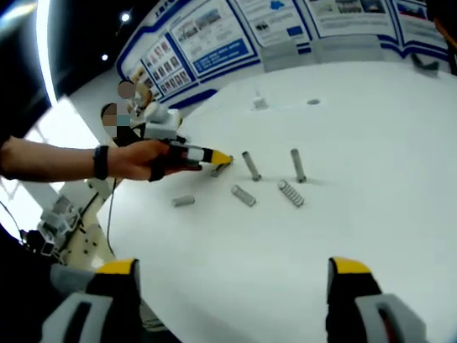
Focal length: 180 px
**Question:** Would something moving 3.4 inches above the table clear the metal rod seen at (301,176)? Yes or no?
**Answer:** yes

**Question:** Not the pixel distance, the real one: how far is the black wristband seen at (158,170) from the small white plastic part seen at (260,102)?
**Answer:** 14.3 inches

